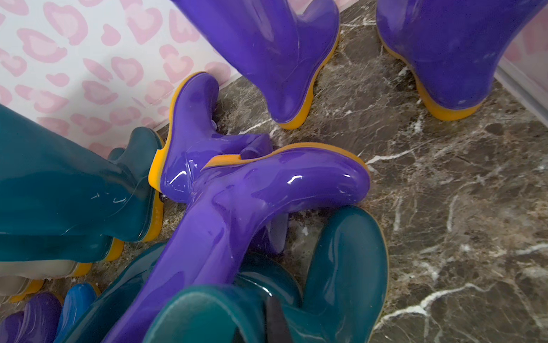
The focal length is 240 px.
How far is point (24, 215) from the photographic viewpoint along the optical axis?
275 millimetres

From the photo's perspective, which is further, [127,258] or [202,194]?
[127,258]

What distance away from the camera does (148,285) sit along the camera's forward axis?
234 millimetres

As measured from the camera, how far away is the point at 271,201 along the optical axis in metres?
0.27

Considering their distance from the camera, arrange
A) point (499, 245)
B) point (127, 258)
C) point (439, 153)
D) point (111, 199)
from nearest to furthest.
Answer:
point (499, 245) < point (439, 153) < point (111, 199) < point (127, 258)

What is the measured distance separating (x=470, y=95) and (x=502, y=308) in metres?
0.21

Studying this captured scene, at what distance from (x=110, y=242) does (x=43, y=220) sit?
16.7cm

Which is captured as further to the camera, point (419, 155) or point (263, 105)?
point (263, 105)

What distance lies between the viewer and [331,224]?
11.49 inches

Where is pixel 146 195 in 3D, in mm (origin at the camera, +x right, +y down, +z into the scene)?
(-243, 43, 433)

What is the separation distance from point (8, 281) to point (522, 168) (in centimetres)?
89.8

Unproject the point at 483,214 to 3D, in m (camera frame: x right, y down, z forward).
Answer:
(0.232, 0.044, 0.279)

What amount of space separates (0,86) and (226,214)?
0.54m

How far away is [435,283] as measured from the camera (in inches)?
10.67

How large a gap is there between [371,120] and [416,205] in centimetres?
13.0

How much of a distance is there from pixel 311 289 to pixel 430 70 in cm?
27.0

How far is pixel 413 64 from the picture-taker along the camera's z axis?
31.5cm

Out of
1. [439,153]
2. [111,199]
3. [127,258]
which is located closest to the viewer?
[439,153]

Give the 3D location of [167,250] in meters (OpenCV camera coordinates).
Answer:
(-0.116, 0.079, 0.249)

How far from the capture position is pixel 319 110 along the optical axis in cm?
40.7

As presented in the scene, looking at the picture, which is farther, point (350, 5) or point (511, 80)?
point (350, 5)

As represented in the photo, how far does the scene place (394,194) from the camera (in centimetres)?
31.8

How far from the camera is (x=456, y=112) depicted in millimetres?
305
